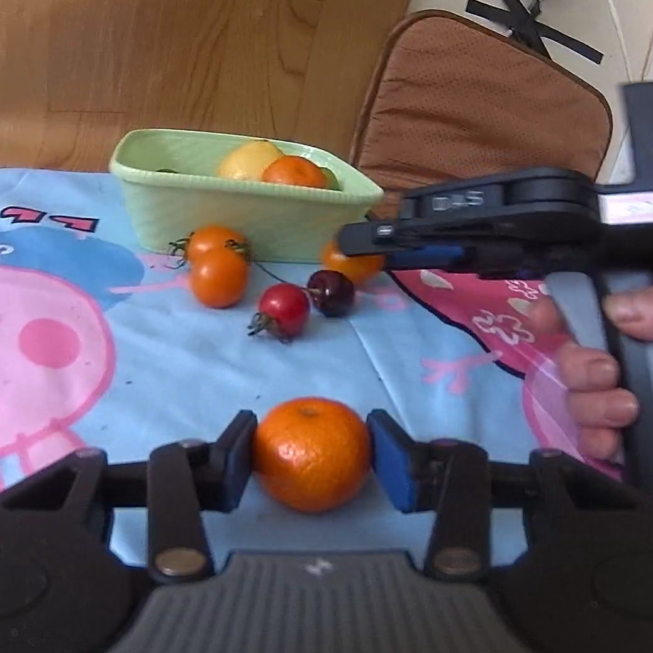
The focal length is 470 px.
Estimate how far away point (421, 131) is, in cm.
48.7
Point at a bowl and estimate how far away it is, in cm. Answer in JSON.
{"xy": [245, 214], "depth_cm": 26.0}
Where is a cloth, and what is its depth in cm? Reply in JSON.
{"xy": [182, 371], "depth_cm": 18.9}
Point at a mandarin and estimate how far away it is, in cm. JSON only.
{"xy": [312, 453], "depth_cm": 13.1}
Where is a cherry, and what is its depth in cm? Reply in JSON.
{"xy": [333, 292], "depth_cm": 24.7}
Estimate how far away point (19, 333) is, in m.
0.180
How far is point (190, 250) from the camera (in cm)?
24.8
